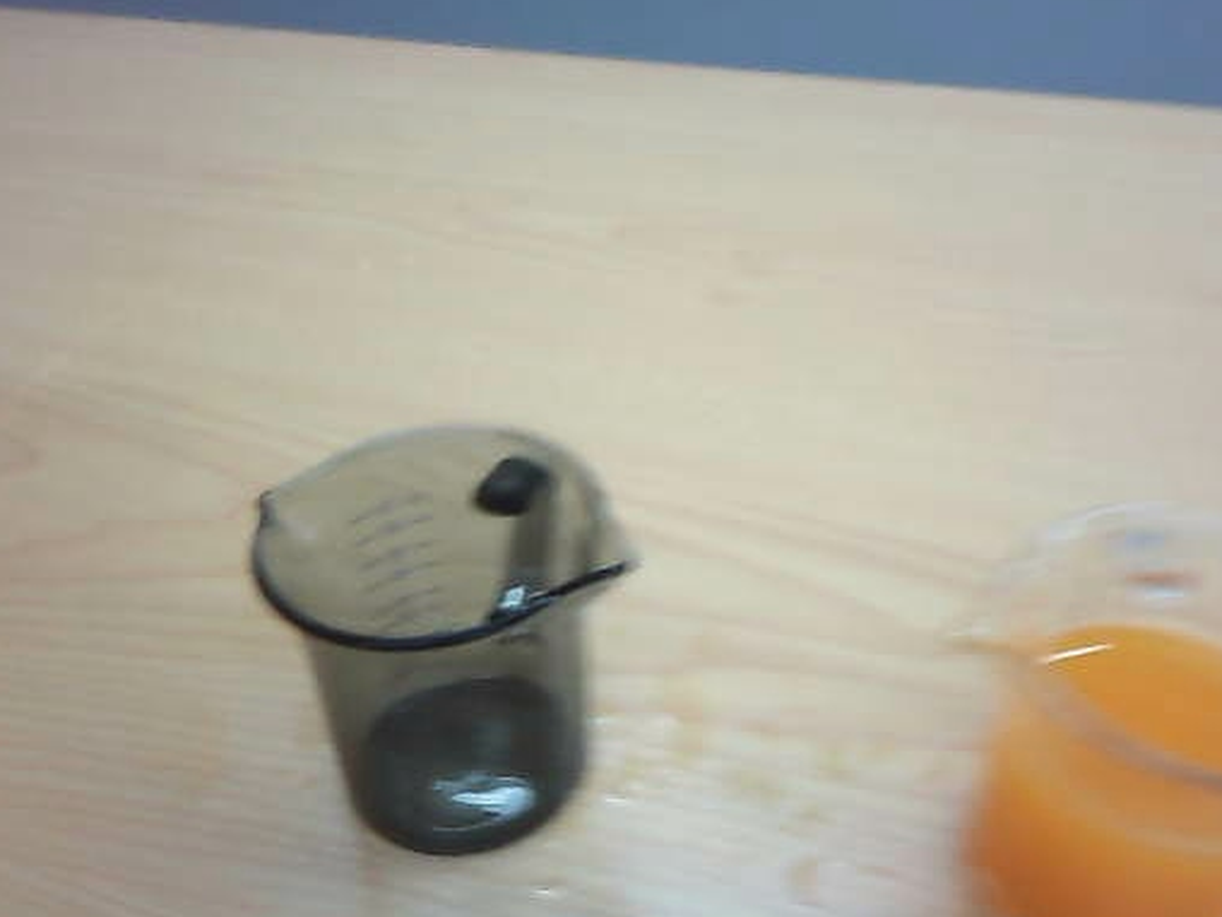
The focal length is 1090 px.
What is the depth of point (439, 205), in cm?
43.2
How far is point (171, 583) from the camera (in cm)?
26.5
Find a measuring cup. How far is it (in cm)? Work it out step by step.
Location: (436, 557)
Endpoints: (386, 436), (550, 814)
Size in the image = sqrt((550 - 386)**2 + (814 - 436)**2) = 412 px
Physical size ~ 7.8 cm
Distance = focal length * physical size / size in the image = 1090 * 7.8 / 412 = 20.6 cm
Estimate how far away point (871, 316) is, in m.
0.360
